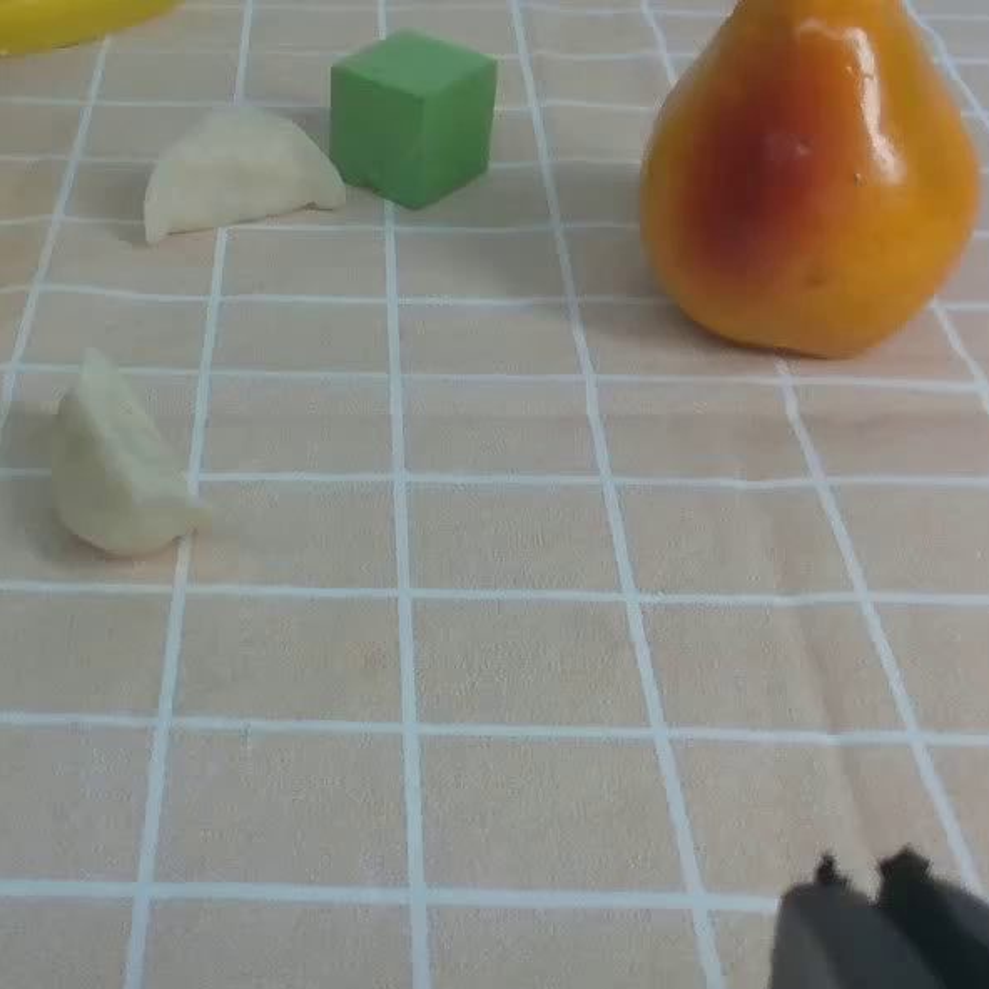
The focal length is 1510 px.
Q: Please, the length of the cream-white crescent toy dumpling at (243, 169)?
A. 36 centimeters
B. 19 centimeters
C. 10 centimeters
D. 5 centimeters
A: D
Q: What width must the gripper clear to close on the cream-white crescent toy dumpling at (243, 169)?
A. 2 centimeters
B. 3 centimeters
A: B
